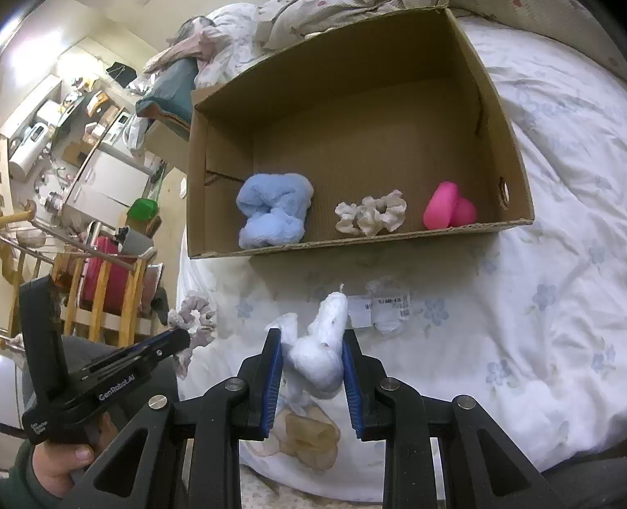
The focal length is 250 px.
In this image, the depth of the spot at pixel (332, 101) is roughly 26.2 centimetres.
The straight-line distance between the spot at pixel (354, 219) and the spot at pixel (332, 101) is 15.8 centimetres.
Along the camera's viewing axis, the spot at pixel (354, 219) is 22.0 centimetres out.
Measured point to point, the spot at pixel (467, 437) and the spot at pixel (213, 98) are 32.7 centimetres apart.
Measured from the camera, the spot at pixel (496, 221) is 17.4 centimetres away.
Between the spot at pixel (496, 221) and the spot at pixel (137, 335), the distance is 169.7 centimetres.
